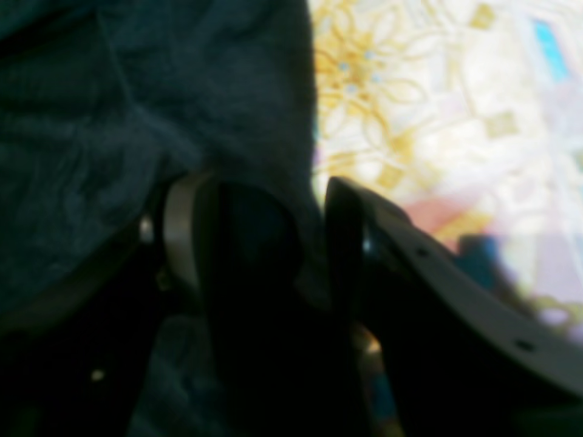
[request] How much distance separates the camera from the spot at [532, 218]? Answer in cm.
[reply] Its depth is about 10.0 cm.
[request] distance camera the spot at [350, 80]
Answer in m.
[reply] I'd estimate 0.117 m.
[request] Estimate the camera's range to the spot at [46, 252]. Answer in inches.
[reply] Around 6.1 in.
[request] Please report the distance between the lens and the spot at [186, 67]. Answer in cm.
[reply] It's 12.6 cm away.
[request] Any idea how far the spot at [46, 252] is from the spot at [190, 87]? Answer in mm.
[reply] Around 111 mm.
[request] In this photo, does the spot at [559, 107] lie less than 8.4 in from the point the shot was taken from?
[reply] yes
